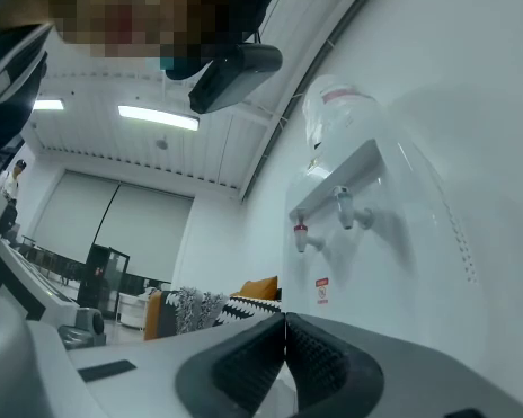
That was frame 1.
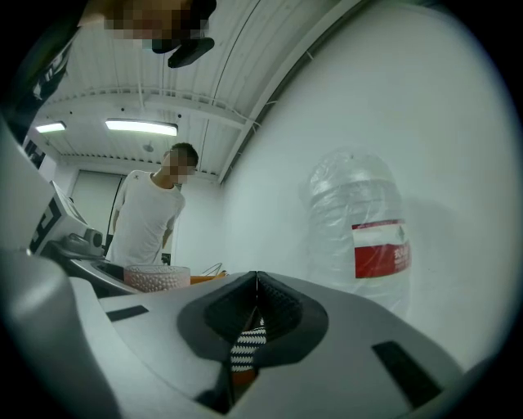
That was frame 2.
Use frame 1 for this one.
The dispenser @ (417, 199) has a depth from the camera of 12 cm.
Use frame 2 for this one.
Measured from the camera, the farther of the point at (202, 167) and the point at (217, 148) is the point at (202, 167).
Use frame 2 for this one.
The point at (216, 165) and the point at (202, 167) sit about 37 cm from each other.
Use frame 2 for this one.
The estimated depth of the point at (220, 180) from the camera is 299 cm.
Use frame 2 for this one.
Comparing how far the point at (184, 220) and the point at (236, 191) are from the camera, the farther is the point at (184, 220).
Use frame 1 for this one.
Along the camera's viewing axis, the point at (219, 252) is 293 cm out.
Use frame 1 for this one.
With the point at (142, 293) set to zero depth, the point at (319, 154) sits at -217 cm.
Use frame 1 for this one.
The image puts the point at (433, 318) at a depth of 8 cm.
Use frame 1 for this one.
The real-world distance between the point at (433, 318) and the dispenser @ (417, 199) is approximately 11 cm.
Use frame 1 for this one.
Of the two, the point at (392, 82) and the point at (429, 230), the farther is the point at (392, 82).
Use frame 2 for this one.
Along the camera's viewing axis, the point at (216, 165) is 273 cm out.
